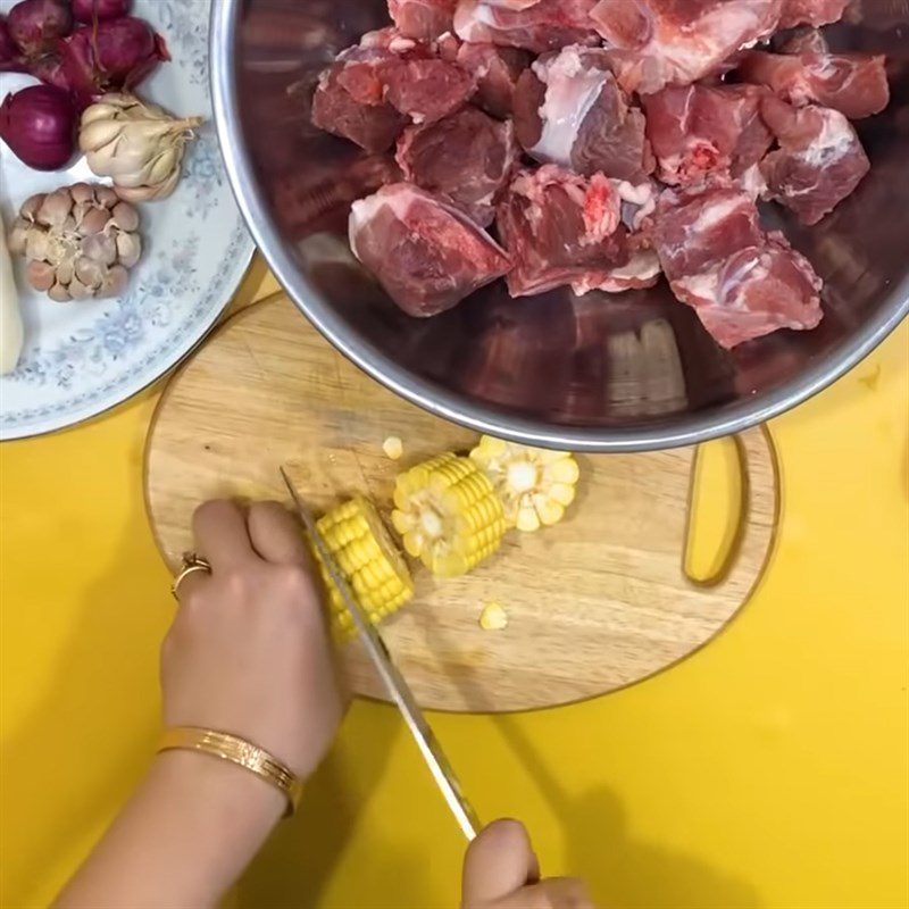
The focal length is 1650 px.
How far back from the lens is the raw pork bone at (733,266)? approx. 25 in
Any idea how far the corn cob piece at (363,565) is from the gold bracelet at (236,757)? approx. 4 in
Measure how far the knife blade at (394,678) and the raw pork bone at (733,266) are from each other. approx. 9 in
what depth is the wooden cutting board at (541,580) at approx. 28 in
